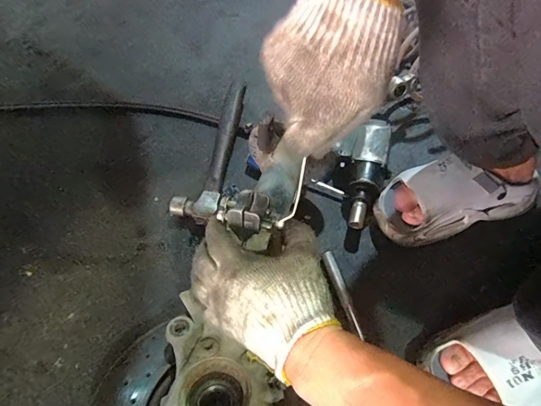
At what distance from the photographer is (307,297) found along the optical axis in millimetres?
293

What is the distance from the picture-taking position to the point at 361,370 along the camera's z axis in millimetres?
250

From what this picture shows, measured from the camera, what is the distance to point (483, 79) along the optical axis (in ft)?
1.30

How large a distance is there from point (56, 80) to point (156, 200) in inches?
22.18

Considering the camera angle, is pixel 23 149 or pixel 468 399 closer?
pixel 468 399

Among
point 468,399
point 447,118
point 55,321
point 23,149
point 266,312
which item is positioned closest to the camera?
point 468,399

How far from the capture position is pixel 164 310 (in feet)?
1.79

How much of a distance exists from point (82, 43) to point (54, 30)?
0.18 m

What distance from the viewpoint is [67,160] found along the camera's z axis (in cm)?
68.9

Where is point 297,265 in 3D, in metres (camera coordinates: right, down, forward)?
(0.024, 0.055, 0.308)

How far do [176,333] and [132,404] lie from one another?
8.8 centimetres

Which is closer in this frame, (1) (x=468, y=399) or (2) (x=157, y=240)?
(1) (x=468, y=399)

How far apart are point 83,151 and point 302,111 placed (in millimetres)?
594

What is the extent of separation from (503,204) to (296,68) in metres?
0.49

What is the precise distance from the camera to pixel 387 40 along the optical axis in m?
0.24

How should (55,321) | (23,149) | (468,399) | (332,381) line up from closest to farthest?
(468,399) → (332,381) → (55,321) → (23,149)

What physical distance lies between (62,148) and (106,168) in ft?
0.32

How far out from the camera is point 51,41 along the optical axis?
0.96m

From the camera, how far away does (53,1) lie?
104.0 centimetres

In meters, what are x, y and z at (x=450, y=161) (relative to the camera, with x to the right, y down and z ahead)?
(0.289, -0.067, 0.554)

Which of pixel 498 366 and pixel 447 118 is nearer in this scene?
pixel 498 366

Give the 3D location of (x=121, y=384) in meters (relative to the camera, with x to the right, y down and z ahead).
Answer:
(-0.179, 0.218, 0.424)

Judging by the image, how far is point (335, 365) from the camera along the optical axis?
0.26m
